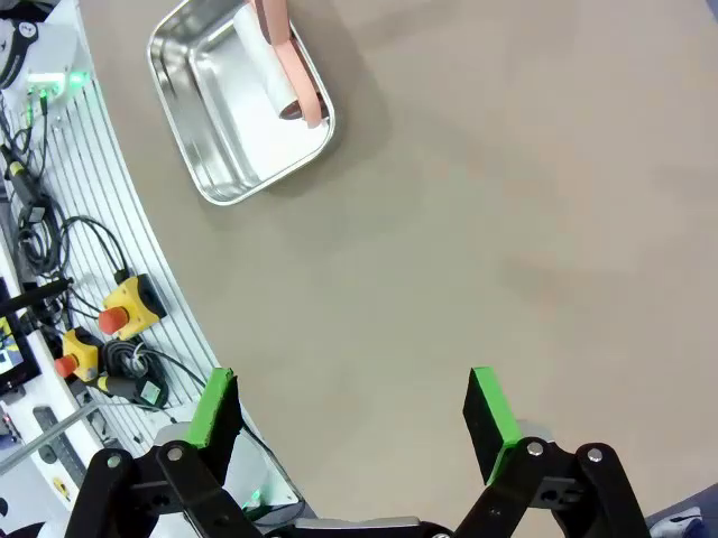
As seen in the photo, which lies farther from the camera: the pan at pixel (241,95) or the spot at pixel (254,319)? The spot at pixel (254,319) is deeper.
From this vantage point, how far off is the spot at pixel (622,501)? About 7.0 cm.
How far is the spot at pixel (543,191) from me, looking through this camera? Somewhere near 29.3 cm.
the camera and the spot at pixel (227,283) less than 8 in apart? no
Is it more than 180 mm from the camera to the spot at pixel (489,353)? yes
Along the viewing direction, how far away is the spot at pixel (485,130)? The camera is 29.3 cm from the spot at pixel (485,130).
